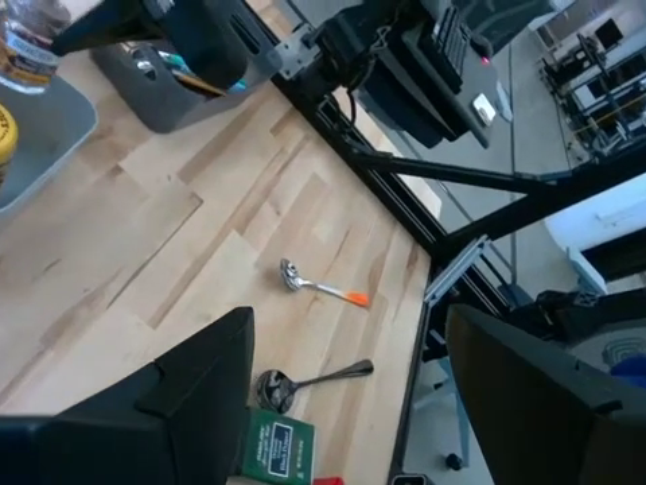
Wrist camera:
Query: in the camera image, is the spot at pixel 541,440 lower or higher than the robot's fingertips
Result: lower
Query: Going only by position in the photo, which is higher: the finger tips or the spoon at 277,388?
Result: the finger tips
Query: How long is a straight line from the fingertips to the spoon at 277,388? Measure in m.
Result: 0.350
